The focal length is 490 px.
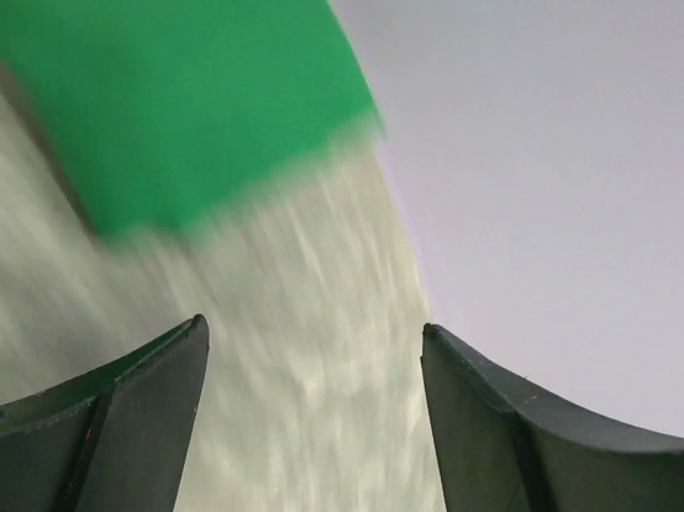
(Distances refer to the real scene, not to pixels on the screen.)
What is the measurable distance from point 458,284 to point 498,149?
0.143m

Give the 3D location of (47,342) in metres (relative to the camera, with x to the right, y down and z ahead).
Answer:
(-0.132, 0.039, 0.211)

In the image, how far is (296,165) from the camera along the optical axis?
286 millimetres

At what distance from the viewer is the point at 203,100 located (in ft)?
0.781

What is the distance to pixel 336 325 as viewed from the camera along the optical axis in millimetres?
361

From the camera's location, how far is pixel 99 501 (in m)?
0.081

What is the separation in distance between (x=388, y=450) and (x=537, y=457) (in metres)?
0.385

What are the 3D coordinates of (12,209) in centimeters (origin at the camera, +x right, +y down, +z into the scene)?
(-13.9, -2.0, 20.0)

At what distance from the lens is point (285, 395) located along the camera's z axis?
12.78 inches

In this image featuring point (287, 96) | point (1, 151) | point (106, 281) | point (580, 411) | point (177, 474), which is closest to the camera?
point (580, 411)

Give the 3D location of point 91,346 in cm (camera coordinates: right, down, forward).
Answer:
(-11.9, 4.3, 22.6)

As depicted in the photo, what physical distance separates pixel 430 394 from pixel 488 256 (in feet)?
0.898

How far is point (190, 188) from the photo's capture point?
23.8 cm

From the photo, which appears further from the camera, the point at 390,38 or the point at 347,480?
the point at 347,480

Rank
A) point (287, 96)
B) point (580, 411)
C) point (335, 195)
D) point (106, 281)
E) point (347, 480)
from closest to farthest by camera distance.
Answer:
point (580, 411), point (106, 281), point (287, 96), point (335, 195), point (347, 480)

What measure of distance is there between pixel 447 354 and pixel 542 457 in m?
0.055

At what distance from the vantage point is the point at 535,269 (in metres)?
0.377

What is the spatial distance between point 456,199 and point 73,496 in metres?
0.340

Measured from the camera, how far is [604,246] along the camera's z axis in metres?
0.331

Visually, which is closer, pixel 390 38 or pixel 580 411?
pixel 580 411

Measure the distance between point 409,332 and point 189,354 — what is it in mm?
329

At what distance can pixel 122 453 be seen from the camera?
90 mm

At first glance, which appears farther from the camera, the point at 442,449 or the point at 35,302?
the point at 35,302
